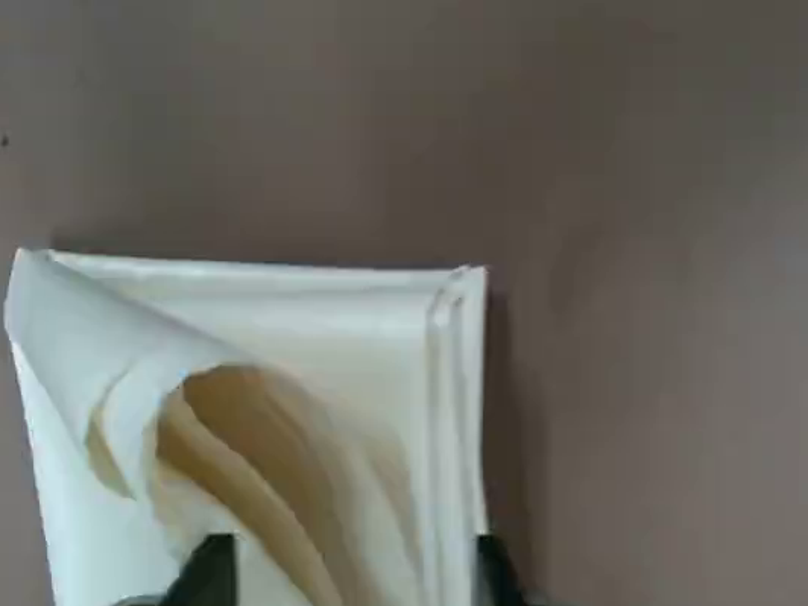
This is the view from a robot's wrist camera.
Q: Is the folded cloth near column 357, row 306 beyond where the jaws end up after a 30 millimeters advance along their pointing direction? Reply YES or NO.
A: YES
Q: On the wrist camera, does the arm need to shift up or down to be pointed dead at the folded cloth near column 357, row 306? Tell me briefly.
A: Up, toward the folded cloth near column 357, row 306.
